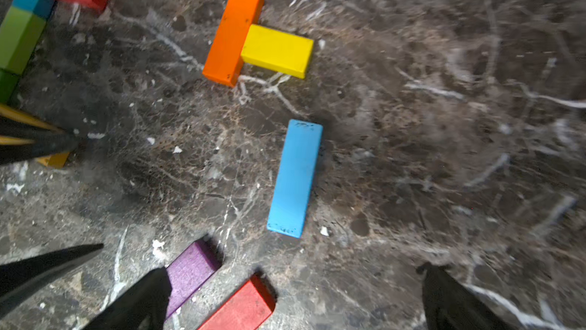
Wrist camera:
fingertip plane to the red block near [235, 314] = 54 millimetres.
the red block near [235, 314] left or right of hand = Left.
forward gap from fingertips along the approach axis to the light blue bar near [295, 178] = 107 millimetres.
the light blue bar near [295, 178] lateral offset from jaws = Right: 2 millimetres.
